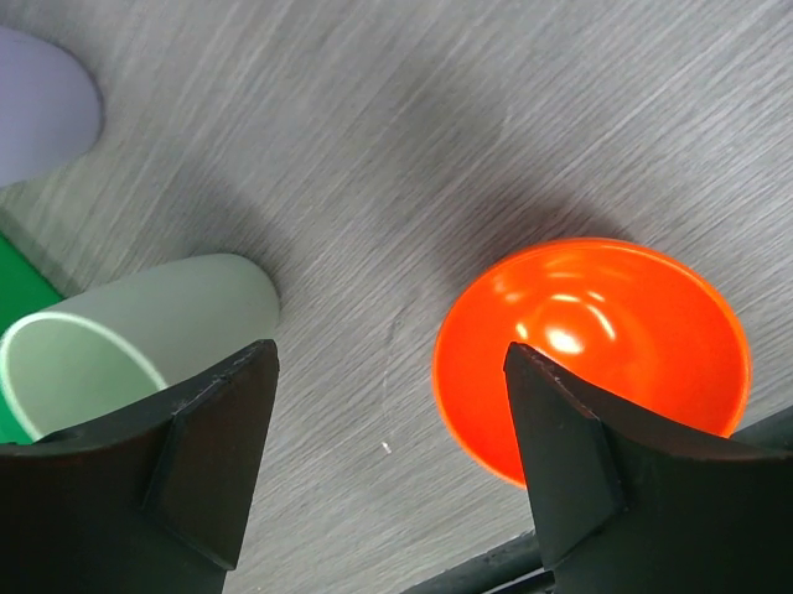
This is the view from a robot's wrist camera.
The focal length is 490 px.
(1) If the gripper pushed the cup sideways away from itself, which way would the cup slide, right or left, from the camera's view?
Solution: left
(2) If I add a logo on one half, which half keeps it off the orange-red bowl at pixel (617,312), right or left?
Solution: left
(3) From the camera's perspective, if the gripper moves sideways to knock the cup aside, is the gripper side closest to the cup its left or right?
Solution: left
